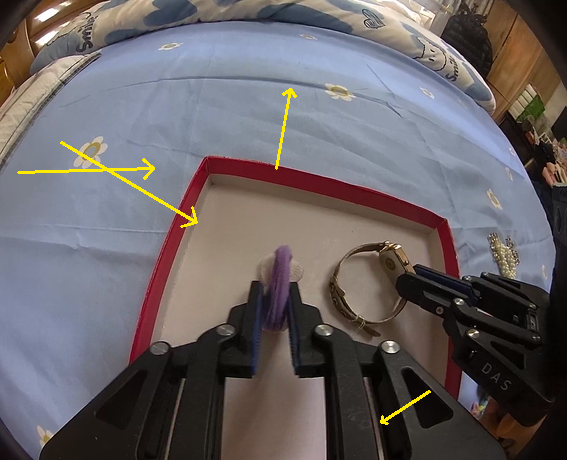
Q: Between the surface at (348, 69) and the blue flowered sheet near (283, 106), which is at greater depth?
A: surface at (348, 69)
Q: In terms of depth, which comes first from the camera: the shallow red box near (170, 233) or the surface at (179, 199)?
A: shallow red box near (170, 233)
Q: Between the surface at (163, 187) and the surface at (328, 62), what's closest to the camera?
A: surface at (163, 187)
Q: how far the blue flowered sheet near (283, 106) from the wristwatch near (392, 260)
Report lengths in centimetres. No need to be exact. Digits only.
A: 19
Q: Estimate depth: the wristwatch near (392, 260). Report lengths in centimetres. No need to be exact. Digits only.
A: 14
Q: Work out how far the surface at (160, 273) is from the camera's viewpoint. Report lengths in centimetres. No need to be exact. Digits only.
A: 11
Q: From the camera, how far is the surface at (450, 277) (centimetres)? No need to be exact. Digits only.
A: 11
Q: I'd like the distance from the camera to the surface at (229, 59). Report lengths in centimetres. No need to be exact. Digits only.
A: 26
